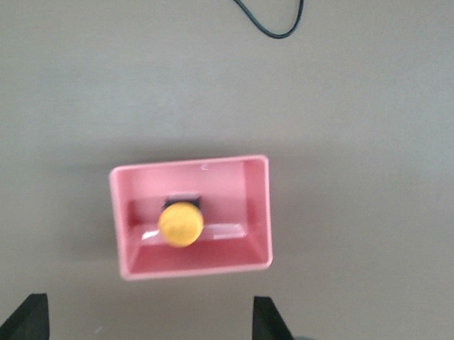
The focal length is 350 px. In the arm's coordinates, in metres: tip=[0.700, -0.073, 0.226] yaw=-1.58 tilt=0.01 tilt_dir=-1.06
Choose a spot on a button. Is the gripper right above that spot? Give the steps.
Button: pixel (181, 224)
Going straight down, the gripper lands at: (162, 225)
Error right in the picture ≈ 0.017 m
Error up in the picture ≈ 0.001 m
Picture right, in the arm's axes = (cos(yaw), sin(yaw)) = (cos(-1.58), sin(-1.58)) = (-0.009, -1.000)
Picture up, in the arm's axes = (-sin(yaw), cos(yaw)) = (1.000, -0.009)
Move = error right × picture right + error up × picture up = 0.017 × (-0.009, -1.000) + 0.001 × (1.000, -0.009) = (0.001, -0.017) m
Target = tip + move = (0.700, -0.073) + (0.001, -0.017) = (0.701, -0.090) m
Length of the move = √(0.001² + (-0.017)²) = 0.017 m
Lined up (within 0.02 m)? 0.017 < 0.02, so yes
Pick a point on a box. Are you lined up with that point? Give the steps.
Box: pixel (260, 205)
Going straight down, the gripper lands at: (162, 225)
Error right in the picture ≈ 0.099 m
Error up in the picture ≈ 0.010 m
Picture right, in the arm's axes = (cos(yaw), sin(yaw)) = (cos(-1.58), sin(-1.58)) = (-0.009, -1.000)
Picture up, in the arm's axes = (-sin(yaw), cos(yaw)) = (1.000, -0.009)
Move = error right × picture right + error up × picture up = 0.099 × (-0.009, -1.000) + 0.010 × (1.000, -0.009) = (0.009, -0.099) m
Target = tip + move = (0.700, -0.073) + (0.009, -0.099) = (0.709, -0.172) m
Length of the move = √(0.009² + (-0.099)²) = 0.099 m
Lined up (within 0.02 m)? 0.099 ≥ 0.02, so no
